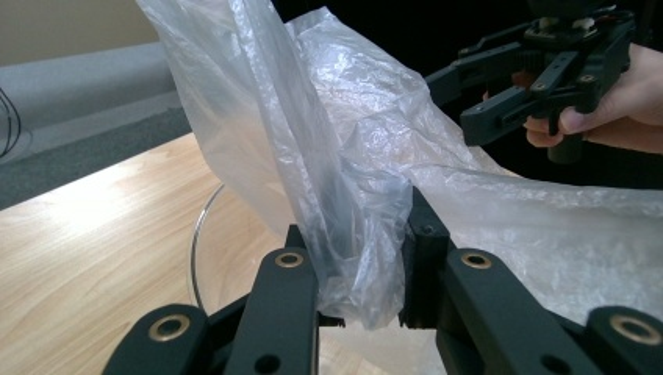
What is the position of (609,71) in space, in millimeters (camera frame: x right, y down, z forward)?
(170, -71, 206)

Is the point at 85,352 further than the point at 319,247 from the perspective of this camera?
Yes

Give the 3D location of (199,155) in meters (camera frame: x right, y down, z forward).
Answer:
(-0.170, -0.042, 0.437)

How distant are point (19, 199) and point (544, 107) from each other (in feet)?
4.92

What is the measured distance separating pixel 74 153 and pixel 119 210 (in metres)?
1.28

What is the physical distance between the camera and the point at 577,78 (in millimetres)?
203

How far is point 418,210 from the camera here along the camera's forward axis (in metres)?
0.10

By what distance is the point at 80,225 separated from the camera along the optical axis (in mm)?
326

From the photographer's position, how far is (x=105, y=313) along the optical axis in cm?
26.8

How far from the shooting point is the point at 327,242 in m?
0.09

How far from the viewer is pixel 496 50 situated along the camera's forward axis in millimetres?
258

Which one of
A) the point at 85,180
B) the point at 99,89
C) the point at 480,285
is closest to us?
the point at 480,285

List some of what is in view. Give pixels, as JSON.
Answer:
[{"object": "clear plastic bag", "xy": [344, 157]}]

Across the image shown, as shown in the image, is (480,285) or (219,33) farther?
(219,33)

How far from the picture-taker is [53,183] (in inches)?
47.49

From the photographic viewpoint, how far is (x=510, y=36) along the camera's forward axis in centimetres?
26.4

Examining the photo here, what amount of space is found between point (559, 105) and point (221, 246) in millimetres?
299

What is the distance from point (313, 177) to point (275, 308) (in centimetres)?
4.0
